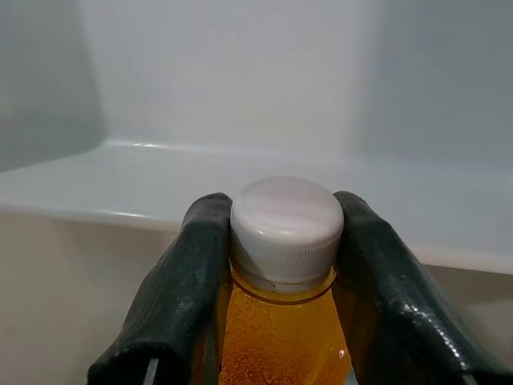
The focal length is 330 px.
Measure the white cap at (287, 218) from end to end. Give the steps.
Physical span ≈ 3.2 cm
Edges: (287, 177), (287, 293)
Span in pixels = 293 − 177 = 116 px
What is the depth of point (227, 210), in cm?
8.4
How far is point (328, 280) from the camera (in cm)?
8.3
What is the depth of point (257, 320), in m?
0.084
